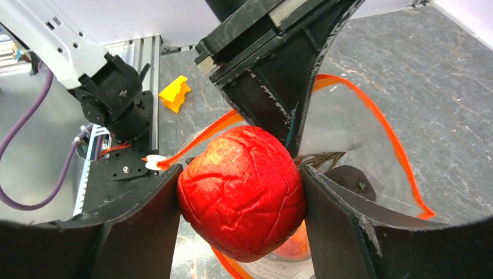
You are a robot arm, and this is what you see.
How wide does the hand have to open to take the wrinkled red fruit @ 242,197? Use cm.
About 5.6 centimetres across.
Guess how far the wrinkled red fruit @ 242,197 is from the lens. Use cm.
That's 10.8 centimetres.
